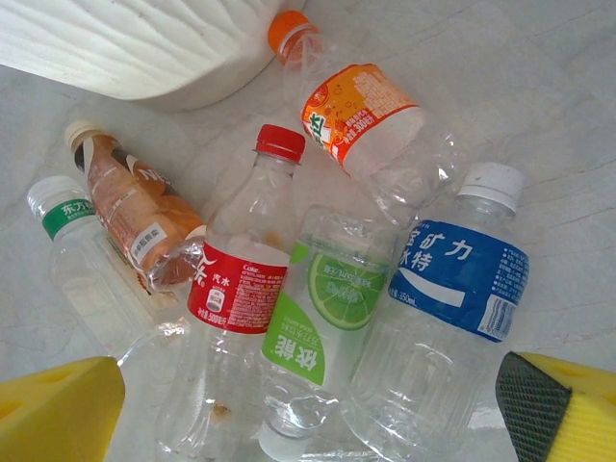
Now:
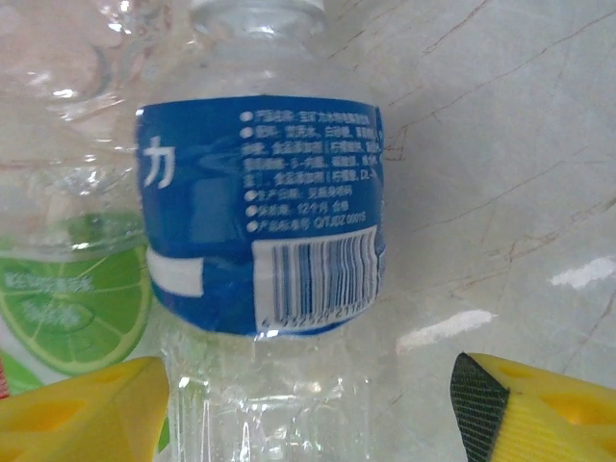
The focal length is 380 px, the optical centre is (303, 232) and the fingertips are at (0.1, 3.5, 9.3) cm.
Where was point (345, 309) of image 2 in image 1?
[503, 335]
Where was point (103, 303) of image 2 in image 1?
[369, 296]
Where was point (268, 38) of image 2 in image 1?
[484, 213]
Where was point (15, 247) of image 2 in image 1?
[337, 254]
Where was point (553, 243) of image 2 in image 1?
[589, 341]
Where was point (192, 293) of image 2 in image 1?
[454, 304]
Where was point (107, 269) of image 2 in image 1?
[378, 280]
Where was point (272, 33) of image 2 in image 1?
[487, 212]
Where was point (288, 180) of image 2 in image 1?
[510, 277]
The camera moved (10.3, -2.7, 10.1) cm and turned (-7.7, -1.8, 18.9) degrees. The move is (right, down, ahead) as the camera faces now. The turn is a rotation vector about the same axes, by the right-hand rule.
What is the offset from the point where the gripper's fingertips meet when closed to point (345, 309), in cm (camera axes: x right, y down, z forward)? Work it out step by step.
In image 1: (503, 335)
Lens distortion: small
With the camera's turn undone = (503, 335) rotated by (7.7, 1.8, -18.9) degrees = (530, 212)
Parallax in x = 530 - 345 = 185 px
Pixels from centre = 530 - 303 = 227 px
Depth = (focal length * move right - pixels from centre * move ahead) / parallax = (380 * 10.3 - 227 * 10.1) / 185 = (3914 - 2292.7) / 185 = 1621.3 / 185 = 8.8 cm
Right of the camera = (x - centre x) * depth / focal length = (345 - 303) * 8.8 / 380 = 1.0 cm
Down from the camera = (y - centre y) * depth / focal length = (309 - 232) * 8.8 / 380 = 1.8 cm
Offset = (right, down, depth) - fingertips = (1.0, 1.8, 8.8) - (0.1, 3.5, 9.3) = (0.9, -1.7, -0.5) cm
If I closed now, would that point be between the fingertips? maybe
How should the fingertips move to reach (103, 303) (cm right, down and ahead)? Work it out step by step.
In image 1: (369, 296)
Lens distortion: small
With the camera's turn undone = (369, 296) rotated by (7.7, 1.8, -18.9) degrees = (389, 219)
Parallax in x = 389 - 103 = 286 px
Pixels from centre = 389 - 303 = 86 px
Depth = (focal length * move right - pixels from centre * move ahead) / parallax = (380 * 10.3 - 86 * 10.1) / 286 = (3914 - 868.6) / 286 = 3045.4 / 286 = 10.6 cm
Right of the camera = (x - centre x) * depth / focal length = (103 - 303) * 10.6 / 380 = -5.6 cm
Down from the camera = (y - centre y) * depth / focal length = (303 - 232) * 10.6 / 380 = 2.0 cm
Offset = (right, down, depth) - fingertips = (-5.6, 2.0, 10.6) - (0.1, 3.5, 9.3) = (-5.7, -1.5, 1.3) cm
If I closed now, would that point be between the fingertips? no
